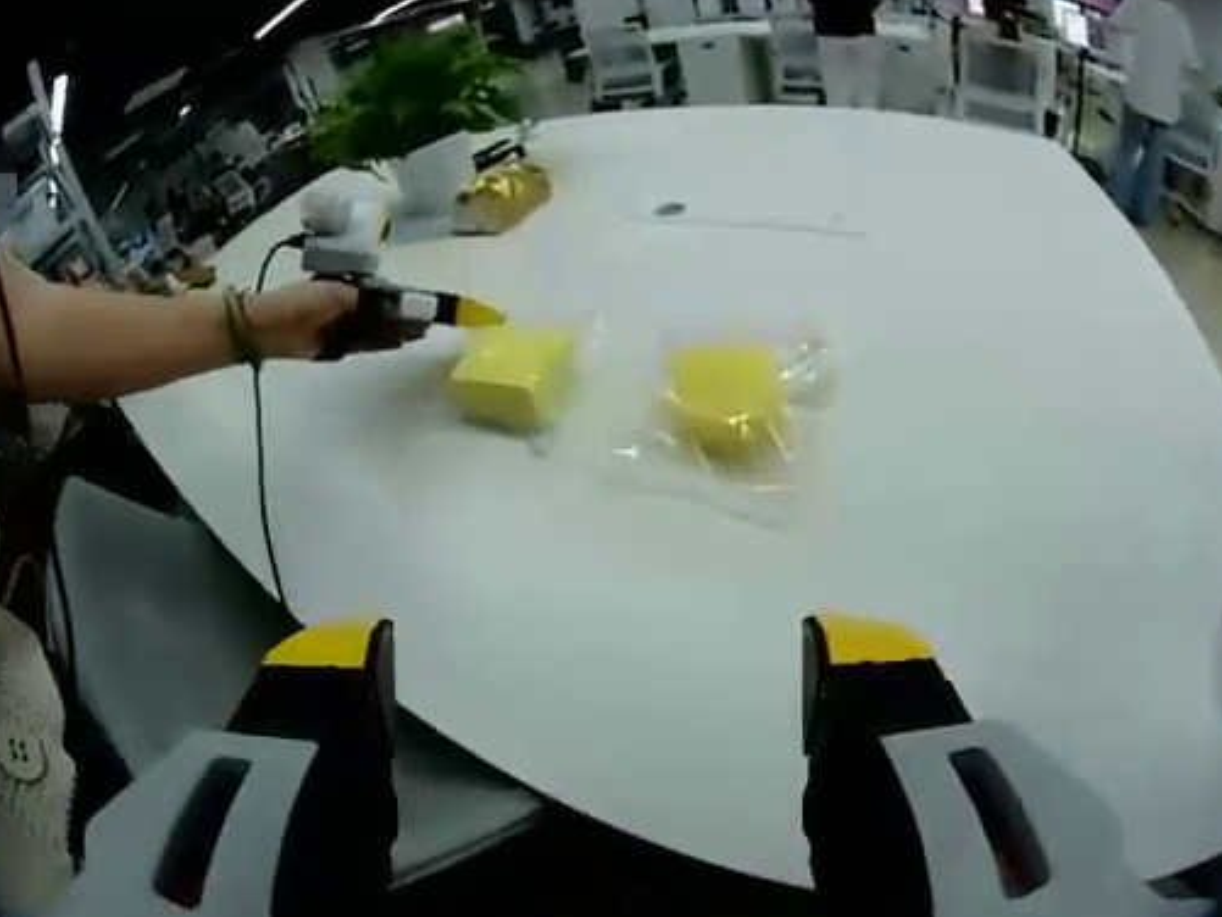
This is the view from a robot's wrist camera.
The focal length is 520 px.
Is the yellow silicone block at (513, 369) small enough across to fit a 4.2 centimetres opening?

Nope.

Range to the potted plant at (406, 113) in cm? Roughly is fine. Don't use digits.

Sixty-eight centimetres.

